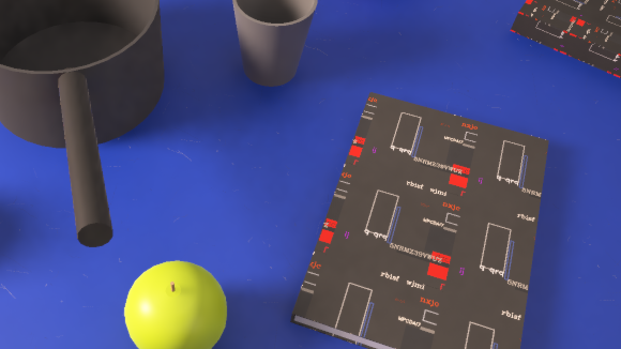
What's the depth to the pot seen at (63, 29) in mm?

About 667 mm from the camera.

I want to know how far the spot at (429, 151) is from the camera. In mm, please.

It's roughly 602 mm from the lens.

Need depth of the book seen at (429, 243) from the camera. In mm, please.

That's 546 mm.

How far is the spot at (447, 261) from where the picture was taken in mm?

537 mm, roughly.

